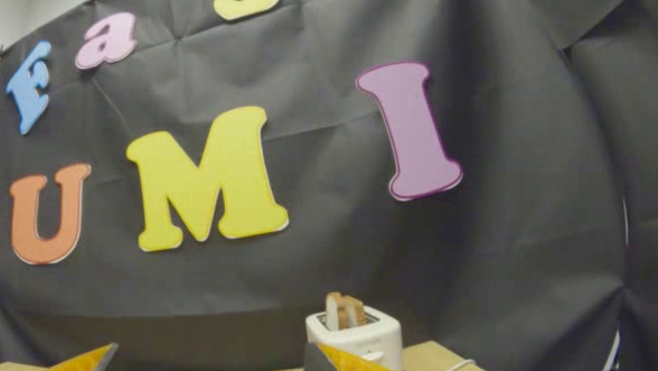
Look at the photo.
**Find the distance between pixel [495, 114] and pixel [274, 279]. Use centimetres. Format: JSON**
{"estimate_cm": 60.5}

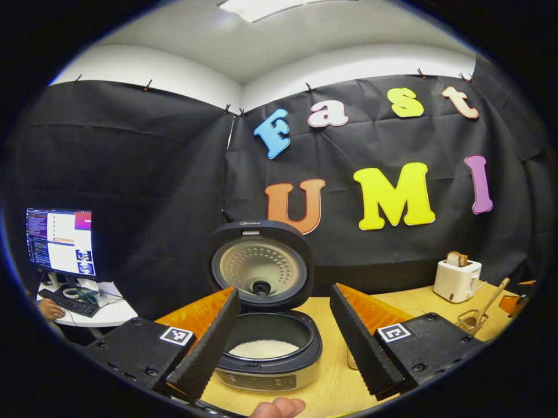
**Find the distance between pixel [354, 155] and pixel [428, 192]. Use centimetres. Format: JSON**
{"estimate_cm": 36.1}

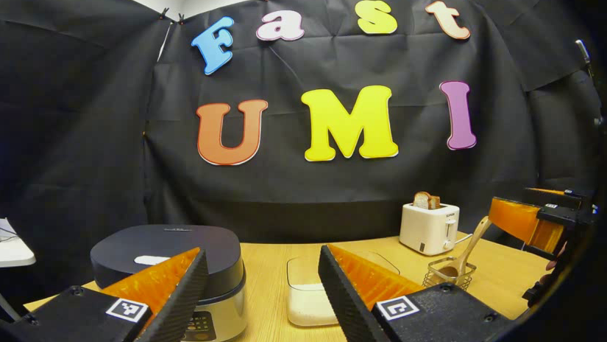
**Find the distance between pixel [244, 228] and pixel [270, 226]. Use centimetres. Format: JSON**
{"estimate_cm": 9.7}

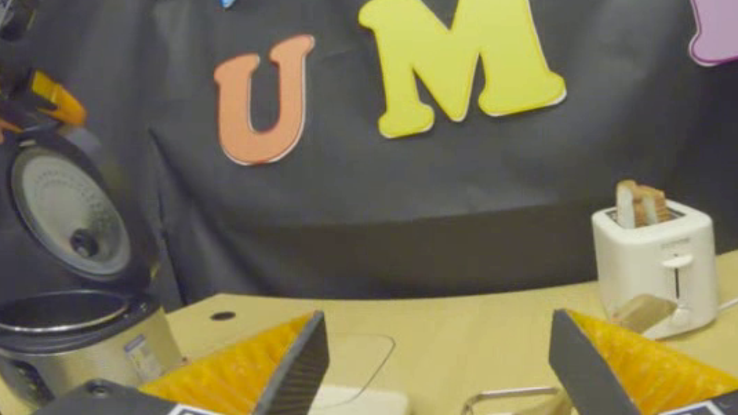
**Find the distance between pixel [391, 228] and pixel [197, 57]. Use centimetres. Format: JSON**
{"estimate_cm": 77.0}

